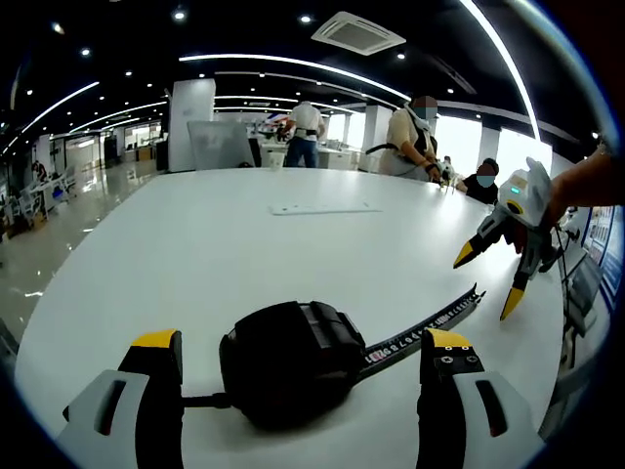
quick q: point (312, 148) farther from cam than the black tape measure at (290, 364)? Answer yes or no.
yes
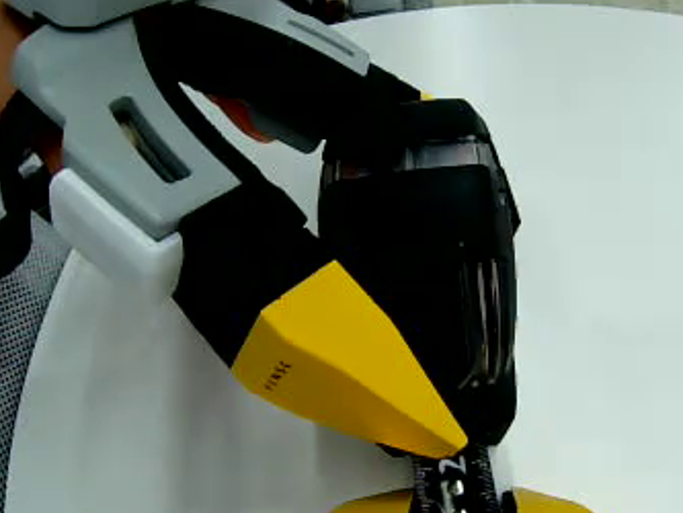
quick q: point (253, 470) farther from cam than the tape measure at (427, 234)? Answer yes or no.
yes
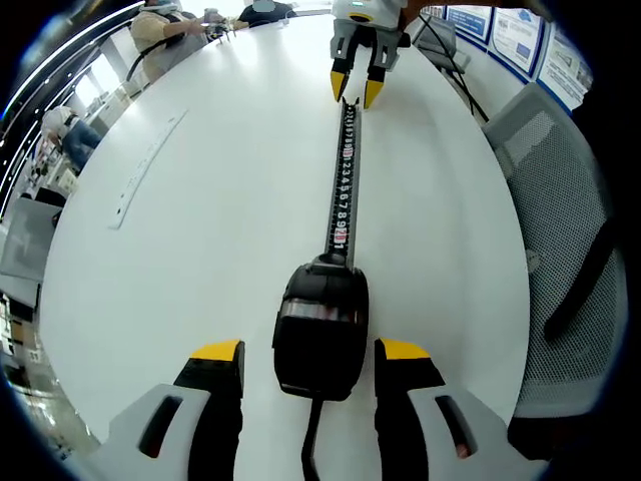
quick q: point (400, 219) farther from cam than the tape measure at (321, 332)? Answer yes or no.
yes
